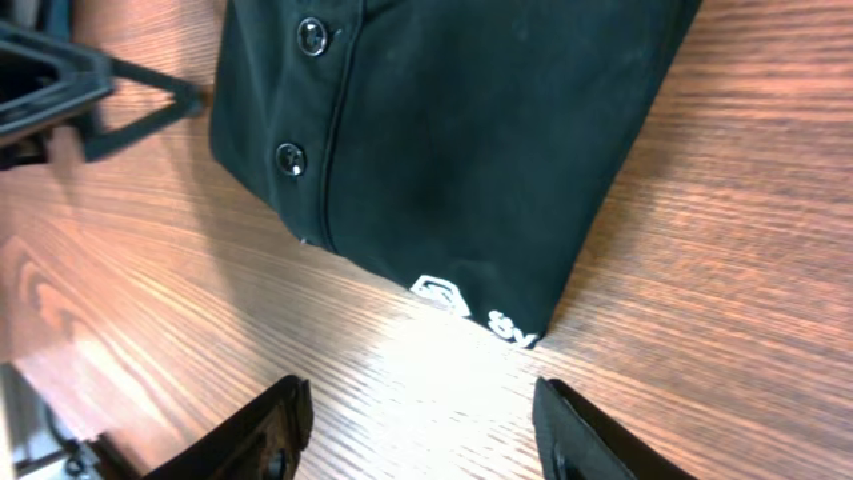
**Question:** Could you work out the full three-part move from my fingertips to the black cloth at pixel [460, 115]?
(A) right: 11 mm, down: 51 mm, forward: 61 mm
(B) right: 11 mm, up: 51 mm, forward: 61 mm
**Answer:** (B) right: 11 mm, up: 51 mm, forward: 61 mm

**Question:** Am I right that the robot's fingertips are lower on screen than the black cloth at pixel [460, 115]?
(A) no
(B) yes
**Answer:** (B) yes

